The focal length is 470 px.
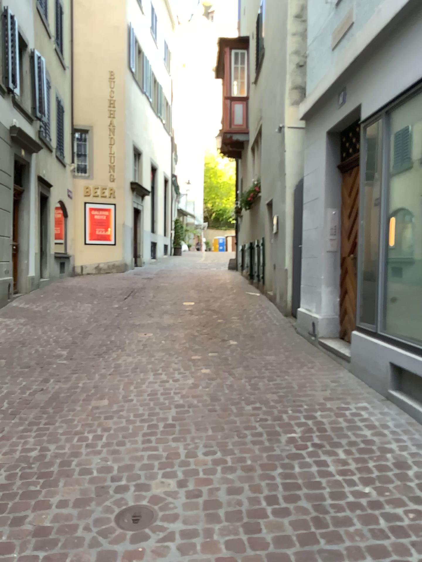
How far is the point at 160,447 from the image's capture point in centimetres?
285

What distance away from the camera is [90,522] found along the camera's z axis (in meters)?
2.14

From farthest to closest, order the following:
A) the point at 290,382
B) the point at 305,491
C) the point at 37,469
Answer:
the point at 290,382
the point at 37,469
the point at 305,491

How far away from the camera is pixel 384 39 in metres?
3.75

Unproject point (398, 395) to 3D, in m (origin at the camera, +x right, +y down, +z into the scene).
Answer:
(1.41, 0.90, 3.49)

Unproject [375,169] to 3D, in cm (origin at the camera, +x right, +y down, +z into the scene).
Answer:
(139, -89, 389)

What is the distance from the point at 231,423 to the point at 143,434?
598 millimetres

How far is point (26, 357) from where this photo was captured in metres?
4.80

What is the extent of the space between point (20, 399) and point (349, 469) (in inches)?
101

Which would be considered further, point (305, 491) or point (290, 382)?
point (290, 382)

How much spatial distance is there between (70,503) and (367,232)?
309 cm

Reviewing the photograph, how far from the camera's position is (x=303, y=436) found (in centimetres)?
294

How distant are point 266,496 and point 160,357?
2695mm

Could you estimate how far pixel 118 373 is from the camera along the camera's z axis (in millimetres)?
4352

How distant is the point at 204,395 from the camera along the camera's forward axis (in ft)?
12.3

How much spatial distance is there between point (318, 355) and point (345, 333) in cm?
36

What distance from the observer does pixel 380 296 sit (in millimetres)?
3854

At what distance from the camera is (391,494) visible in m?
2.30

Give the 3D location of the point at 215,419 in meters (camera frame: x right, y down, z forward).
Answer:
(0.04, 1.01, 3.26)

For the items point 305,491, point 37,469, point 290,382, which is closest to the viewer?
point 305,491

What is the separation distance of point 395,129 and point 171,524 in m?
3.14
